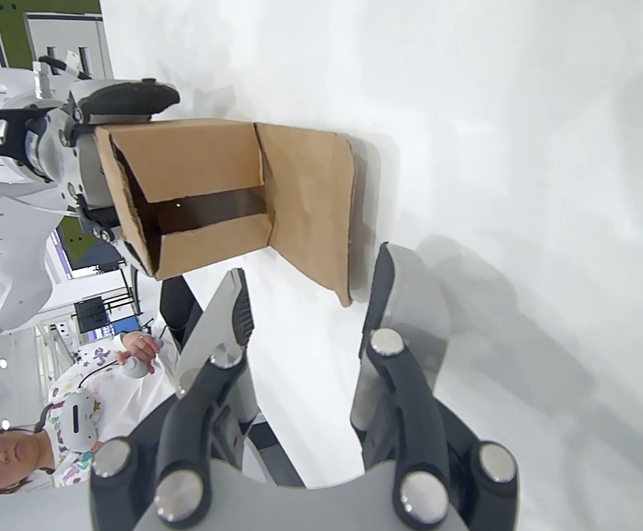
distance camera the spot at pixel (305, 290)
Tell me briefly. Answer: The estimated depth of the spot at pixel (305, 290) from the camera is 8.1in.
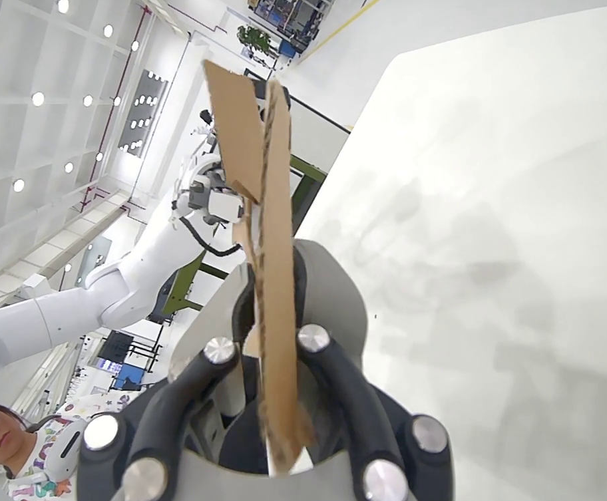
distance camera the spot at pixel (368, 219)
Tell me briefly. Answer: The estimated depth of the spot at pixel (368, 219) from the camera is 18.1in.
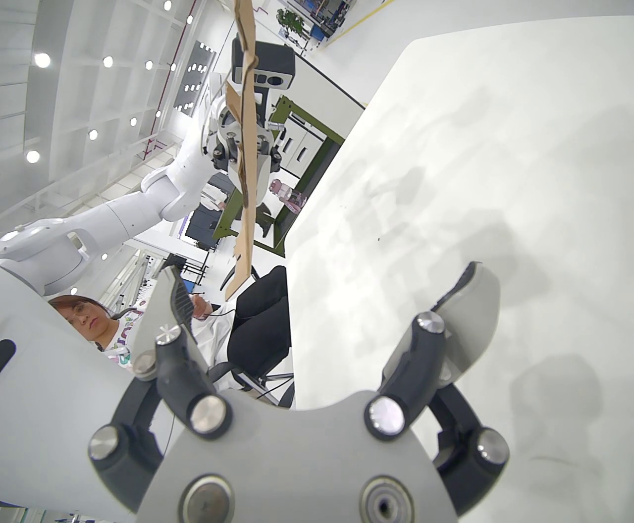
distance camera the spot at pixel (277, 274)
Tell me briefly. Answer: The estimated depth of the spot at pixel (277, 274) from the camera is 35.7in.
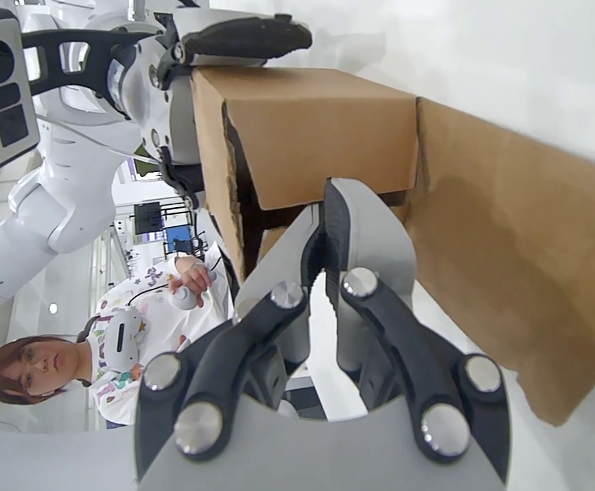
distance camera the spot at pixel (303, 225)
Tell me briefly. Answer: The estimated depth of the spot at pixel (303, 225) from the camera is 4.4in.
